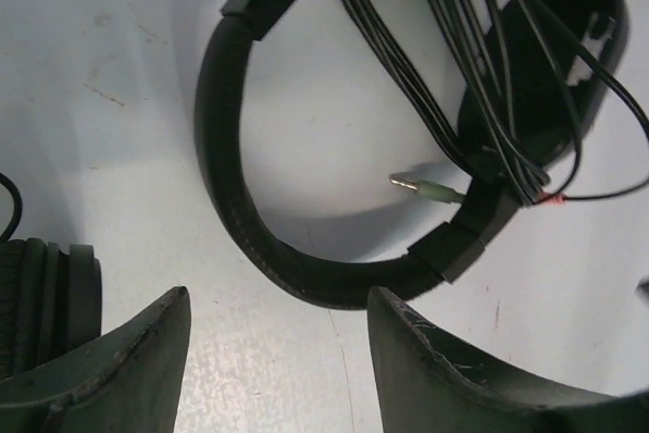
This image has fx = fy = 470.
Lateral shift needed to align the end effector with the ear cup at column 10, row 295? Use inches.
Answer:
2.9 inches left to line up with the ear cup at column 10, row 295.
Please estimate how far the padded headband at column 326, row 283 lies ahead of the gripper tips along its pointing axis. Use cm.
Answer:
It's 3.2 centimetres.
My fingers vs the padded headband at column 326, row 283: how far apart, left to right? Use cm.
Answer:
Something like 1.9 centimetres right.
